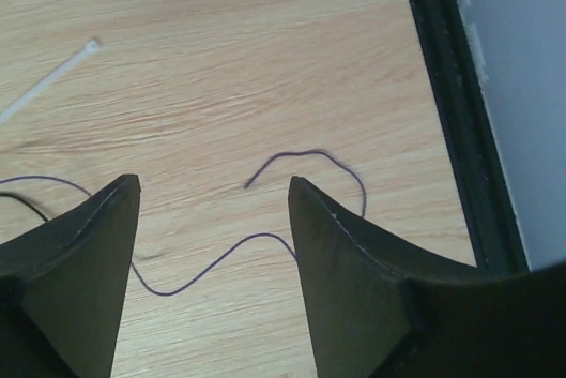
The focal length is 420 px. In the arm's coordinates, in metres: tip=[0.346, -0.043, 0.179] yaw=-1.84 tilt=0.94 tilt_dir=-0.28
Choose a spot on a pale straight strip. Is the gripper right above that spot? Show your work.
Pale straight strip: pixel (91, 47)
Spot straight below the gripper: (215, 173)
Offset right in the image ≈ -0.092 m
Offset up in the image ≈ 0.094 m
Image right, in the arm's axes = (cos(yaw), sin(yaw)) = (cos(-1.84), sin(-1.84)) = (-0.266, -0.964)
Image up, in the arm's axes = (-sin(yaw), cos(yaw)) = (0.964, -0.266)
Move = offset right × image right + offset up × image up = -0.092 × (-0.266, -0.964) + 0.094 × (0.964, -0.266) = (0.115, 0.064) m
Target = tip + move = (0.346, -0.043) + (0.115, 0.064) = (0.461, 0.021) m
Length of the move = √(0.115² + 0.064²) = 0.132 m
Lined up (within 0.02 m)? 0.132 ≥ 0.02, so no
